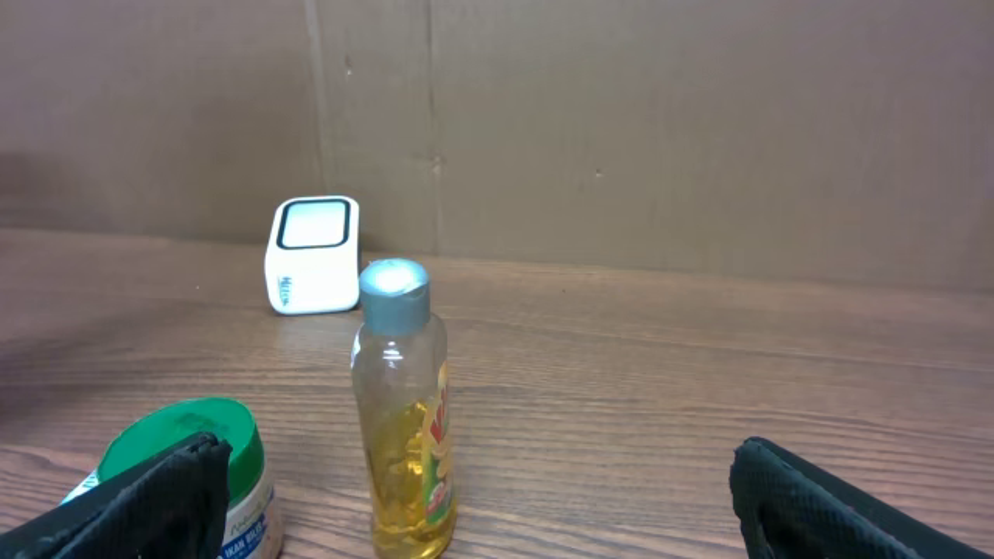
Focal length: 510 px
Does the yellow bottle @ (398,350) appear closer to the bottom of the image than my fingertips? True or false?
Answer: False.
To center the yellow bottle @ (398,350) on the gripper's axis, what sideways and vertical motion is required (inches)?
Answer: The alignment correction needed for the yellow bottle @ (398,350) in the gripper's own frame is 1.7 in to the left and 2.1 in down.
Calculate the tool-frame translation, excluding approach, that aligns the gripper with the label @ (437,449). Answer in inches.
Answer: The alignment correction needed for the label @ (437,449) in the end effector's frame is 1.1 in to the left and 4.3 in down.
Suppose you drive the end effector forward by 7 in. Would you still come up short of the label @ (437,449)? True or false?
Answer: false
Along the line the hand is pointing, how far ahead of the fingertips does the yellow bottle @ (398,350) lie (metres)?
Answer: The approach-axis offset between the TCP and the yellow bottle @ (398,350) is 0.119 m.
